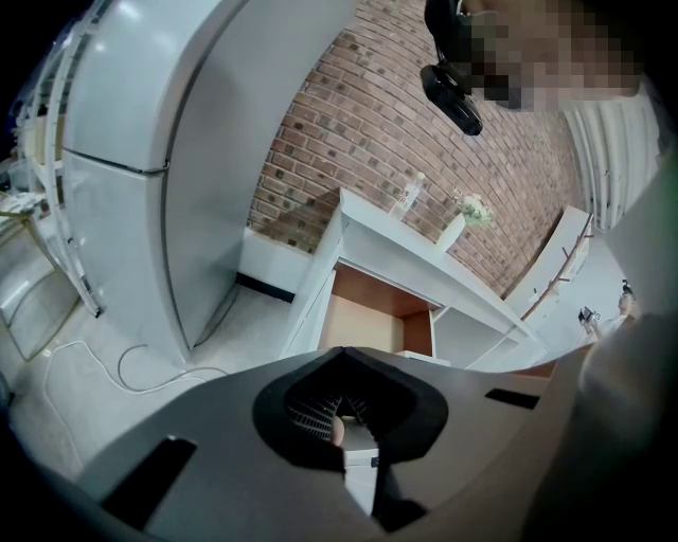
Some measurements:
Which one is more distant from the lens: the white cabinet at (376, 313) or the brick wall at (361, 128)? the brick wall
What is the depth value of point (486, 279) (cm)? 103cm
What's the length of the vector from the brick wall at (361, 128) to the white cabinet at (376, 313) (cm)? 73cm
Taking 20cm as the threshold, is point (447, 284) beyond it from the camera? yes
